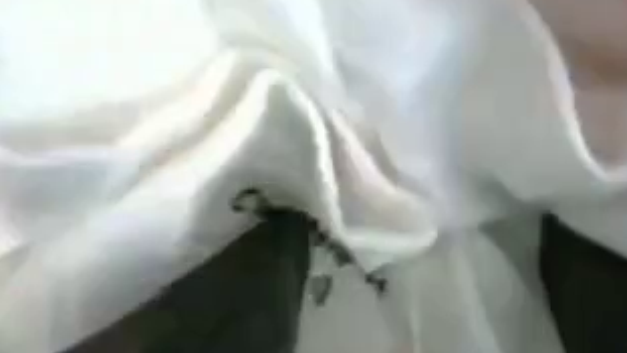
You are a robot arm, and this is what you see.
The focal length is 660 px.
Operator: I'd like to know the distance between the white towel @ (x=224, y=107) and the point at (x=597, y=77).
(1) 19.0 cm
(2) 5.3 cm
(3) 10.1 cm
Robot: 2
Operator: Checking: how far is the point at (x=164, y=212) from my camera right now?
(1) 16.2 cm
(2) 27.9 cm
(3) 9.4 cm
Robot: 3
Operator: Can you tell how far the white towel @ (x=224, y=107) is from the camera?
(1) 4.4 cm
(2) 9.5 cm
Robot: 2
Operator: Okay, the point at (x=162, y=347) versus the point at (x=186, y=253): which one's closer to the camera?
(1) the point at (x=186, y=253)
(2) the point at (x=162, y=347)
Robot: 2
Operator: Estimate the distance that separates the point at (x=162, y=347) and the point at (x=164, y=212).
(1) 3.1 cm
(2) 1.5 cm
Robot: 1
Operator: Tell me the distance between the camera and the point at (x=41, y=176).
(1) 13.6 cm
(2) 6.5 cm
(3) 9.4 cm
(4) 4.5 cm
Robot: 3
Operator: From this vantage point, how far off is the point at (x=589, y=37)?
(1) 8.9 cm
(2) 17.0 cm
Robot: 1
